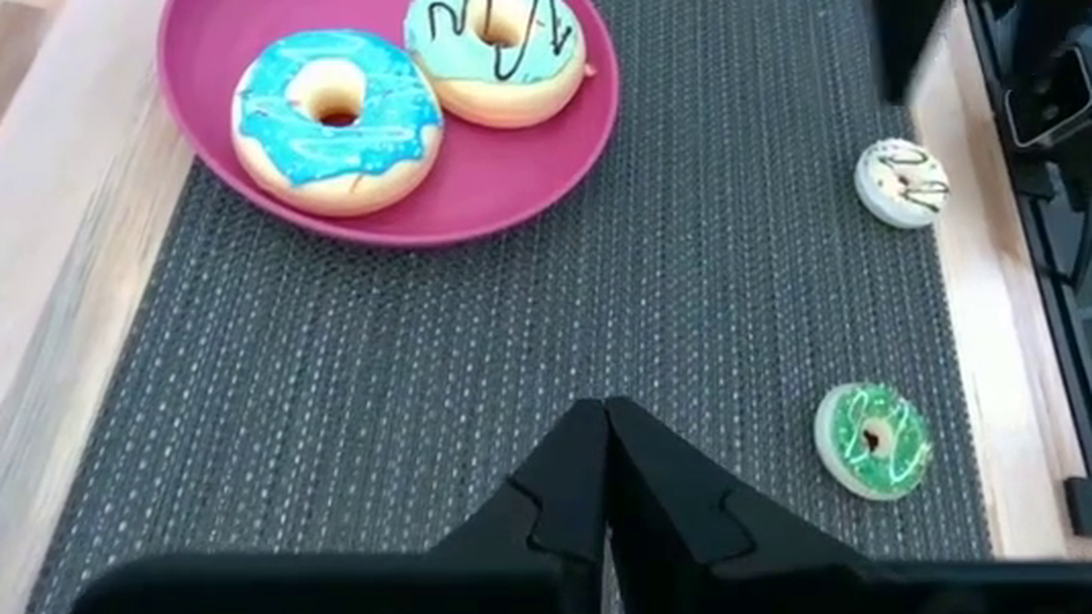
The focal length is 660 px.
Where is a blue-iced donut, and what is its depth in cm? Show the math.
Position in the image: (335, 105)
Edges: (233, 123), (441, 123)
Apparent size = 441 - 233 = 208 px
Physical size ≈ 7.9 cm
Depth = focal length × physical size / apparent size = 660 × 7.9 / 208 = 25.1 cm
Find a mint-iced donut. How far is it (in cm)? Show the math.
Position in the image: (872, 431)
Edges: (821, 402), (920, 477)
Apparent size = √((920 - 821)² + (477 - 402)²) = 124 px
Physical size ≈ 5.0 cm
Depth = focal length × physical size / apparent size = 660 × 5.0 / 124 = 26.6 cm
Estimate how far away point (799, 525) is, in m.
0.07
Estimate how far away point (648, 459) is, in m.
0.08
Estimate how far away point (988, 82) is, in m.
0.41
